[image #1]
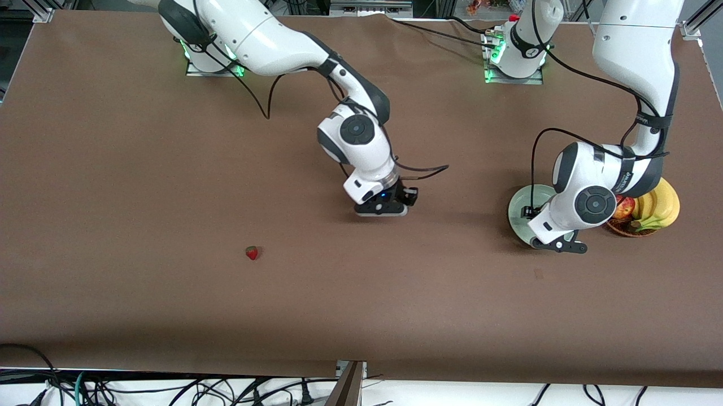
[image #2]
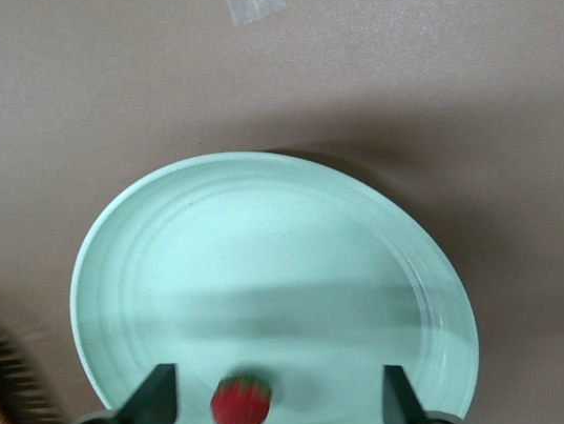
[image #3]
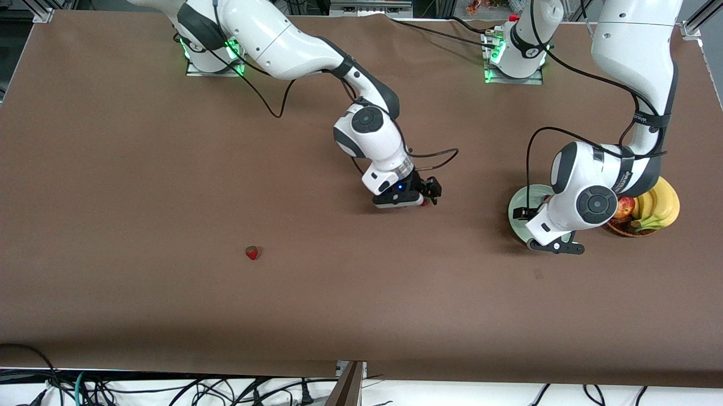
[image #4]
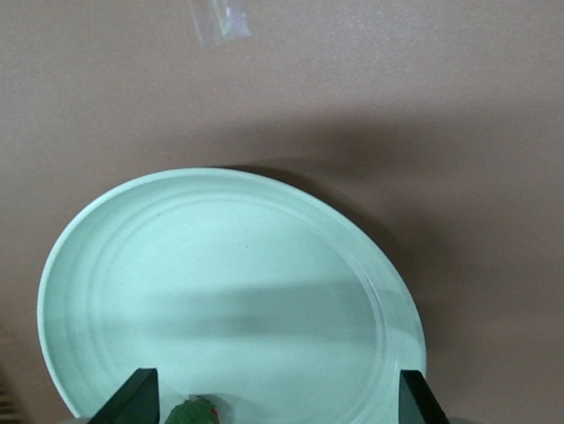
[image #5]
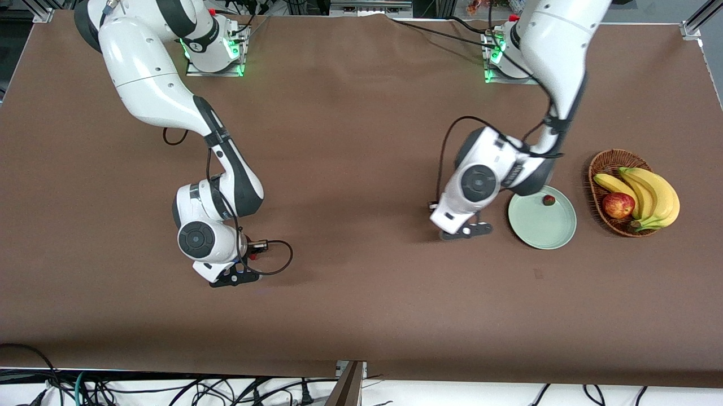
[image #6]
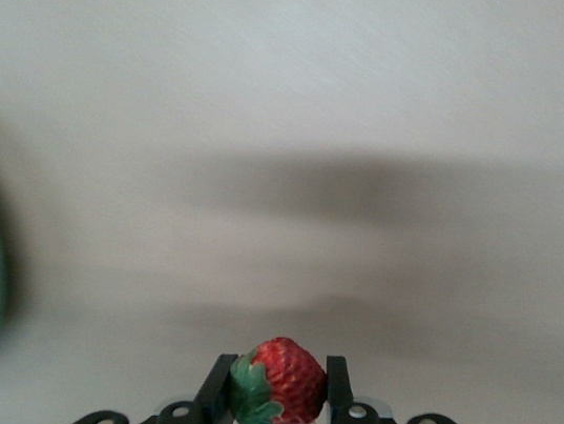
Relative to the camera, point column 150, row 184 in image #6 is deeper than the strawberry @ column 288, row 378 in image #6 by 7.9cm.
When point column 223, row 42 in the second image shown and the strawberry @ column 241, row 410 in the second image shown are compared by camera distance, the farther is the strawberry @ column 241, row 410 in the second image shown.
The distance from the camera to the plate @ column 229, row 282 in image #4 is 21.3cm.
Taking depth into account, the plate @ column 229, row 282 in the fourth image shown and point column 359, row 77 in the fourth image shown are 11.9cm apart.
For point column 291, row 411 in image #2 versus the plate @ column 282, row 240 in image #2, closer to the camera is the plate @ column 282, row 240 in image #2.
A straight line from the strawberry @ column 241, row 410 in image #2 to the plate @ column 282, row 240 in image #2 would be 9.4cm long.
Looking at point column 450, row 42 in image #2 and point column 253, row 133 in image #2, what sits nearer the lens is point column 450, row 42 in image #2.
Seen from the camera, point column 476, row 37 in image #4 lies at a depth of 16.5cm.
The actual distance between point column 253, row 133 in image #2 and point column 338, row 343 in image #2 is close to 11.3cm.
